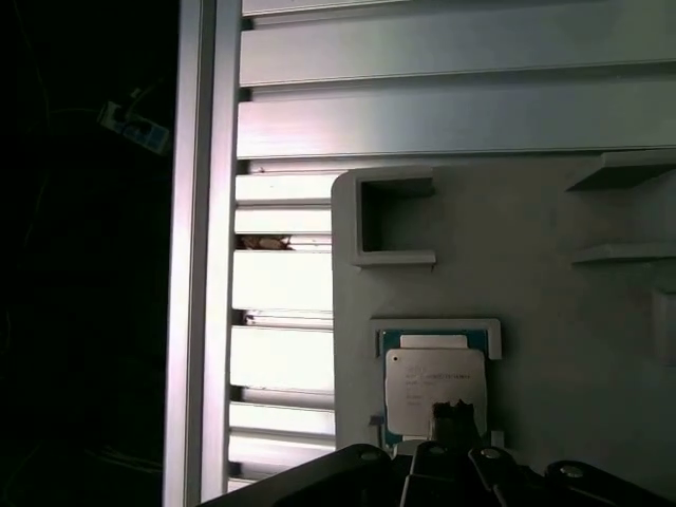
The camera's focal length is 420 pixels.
Along the camera's viewing axis, the spot at pixel (142, 112) is 1113 millimetres out.
For the spot at pixel (189, 185) versus the spot at pixel (421, 304), closer to the camera is the spot at pixel (421, 304).
From the spot at pixel (252, 257) to the cpu at (433, 370) it is 105 millimetres.
